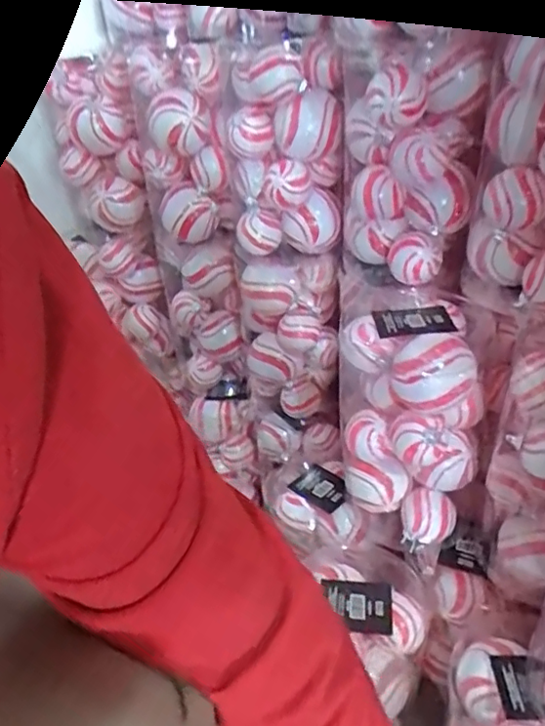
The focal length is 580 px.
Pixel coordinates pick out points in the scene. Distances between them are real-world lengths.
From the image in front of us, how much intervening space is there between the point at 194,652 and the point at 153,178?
1.866 feet

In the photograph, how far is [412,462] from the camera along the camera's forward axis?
1.620ft

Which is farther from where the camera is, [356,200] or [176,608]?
[356,200]

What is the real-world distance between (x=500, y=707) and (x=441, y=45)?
51.2 cm

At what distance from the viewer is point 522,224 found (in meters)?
0.460

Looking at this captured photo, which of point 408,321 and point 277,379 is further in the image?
point 277,379

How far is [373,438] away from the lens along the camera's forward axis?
529 millimetres

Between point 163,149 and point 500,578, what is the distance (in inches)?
21.94

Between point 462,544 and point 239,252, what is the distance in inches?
15.10

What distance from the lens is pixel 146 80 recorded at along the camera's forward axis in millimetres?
627

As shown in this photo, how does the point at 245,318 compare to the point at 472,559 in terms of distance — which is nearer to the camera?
the point at 472,559

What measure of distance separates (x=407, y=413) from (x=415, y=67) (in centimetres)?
28.5

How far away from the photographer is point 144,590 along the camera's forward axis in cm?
22.8

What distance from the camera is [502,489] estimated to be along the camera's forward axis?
1.584 ft

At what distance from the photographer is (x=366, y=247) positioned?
22.90 inches

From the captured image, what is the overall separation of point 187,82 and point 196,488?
52.0 centimetres

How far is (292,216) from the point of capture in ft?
2.034

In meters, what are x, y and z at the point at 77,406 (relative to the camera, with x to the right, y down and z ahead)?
(-0.069, 0.015, 0.205)

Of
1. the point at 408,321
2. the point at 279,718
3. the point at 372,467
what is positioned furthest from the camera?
the point at 372,467

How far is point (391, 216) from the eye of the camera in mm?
551

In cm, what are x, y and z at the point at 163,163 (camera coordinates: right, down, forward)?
(-12.4, -22.7, 65.5)

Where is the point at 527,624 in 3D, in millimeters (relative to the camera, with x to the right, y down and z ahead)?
(209, 214, 472)

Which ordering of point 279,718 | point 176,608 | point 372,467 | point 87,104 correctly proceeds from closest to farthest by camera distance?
point 176,608 < point 279,718 < point 372,467 < point 87,104
